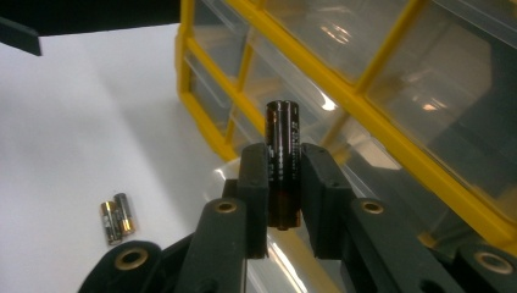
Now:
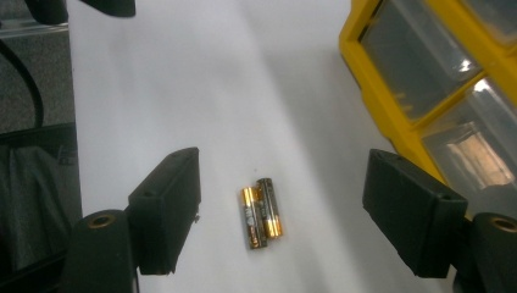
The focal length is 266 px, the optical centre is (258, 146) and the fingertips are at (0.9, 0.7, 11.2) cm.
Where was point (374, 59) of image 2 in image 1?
[200, 102]
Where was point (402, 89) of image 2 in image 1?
[221, 119]
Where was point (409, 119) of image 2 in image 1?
[224, 137]
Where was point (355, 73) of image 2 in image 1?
[191, 114]
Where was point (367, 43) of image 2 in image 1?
[196, 92]
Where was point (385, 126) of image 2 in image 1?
[212, 144]
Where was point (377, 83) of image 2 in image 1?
[204, 118]
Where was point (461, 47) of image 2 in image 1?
[223, 90]
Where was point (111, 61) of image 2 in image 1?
out of view
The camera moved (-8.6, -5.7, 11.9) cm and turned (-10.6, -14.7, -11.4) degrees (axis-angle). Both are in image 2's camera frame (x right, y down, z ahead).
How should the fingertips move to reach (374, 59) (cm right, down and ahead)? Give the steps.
Match in image 1: (200, 102)
Lens distortion: small
With the camera's turn undone = (200, 102) rotated by (10.6, 14.7, 11.4) degrees = (283, 46)
Parallax in x = 283 - 374 = -91 px
Pixels from centre = 283 - 258 = 25 px
Depth = (focal length * move right - pixels from centre * move ahead) / parallax = (266 * (-8.6) - 25 * 11.9) / (-91) = (-2287.6 - 297.5) / (-91) = -2585.1 / (-91) = 28.4 cm
Right of the camera ≈ 12.6 cm
Down from the camera ≈ -9.4 cm
From the fingertips = (right, down, depth) - fingertips = (12.6, -9.4, 28.4) - (0.9, 0.7, 11.2) = (11.7, -10.1, 17.2) cm
Would the fingertips close on that exact spot? no
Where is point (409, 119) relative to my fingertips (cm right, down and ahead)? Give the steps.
Match in image 1: (224, 137)
Lens distortion: small
With the camera's turn undone = (224, 137) rotated by (10.6, 14.7, 11.4) degrees = (300, 87)
Parallax in x = 300 - 409 = -109 px
Pixels from centre = 300 - 258 = 42 px
Depth = (focal length * move right - pixels from centre * move ahead) / parallax = (266 * (-8.6) - 42 * 11.9) / (-109) = (-2287.6 - 499.8) / (-109) = -2787.4 / (-109) = 25.6 cm
Right of the camera = (x - centre x) * depth / focal length = (409 - 258) * 25.6 / 266 = 14.5 cm
Down from the camera = (y - centre y) * depth / focal length = (119 - 146) * 25.6 / 266 = -2.6 cm
From the fingertips = (right, down, depth) - fingertips = (14.5, -2.6, 25.6) - (0.9, 0.7, 11.2) = (13.6, -3.3, 14.4) cm
Would the fingertips close on that exact spot? no
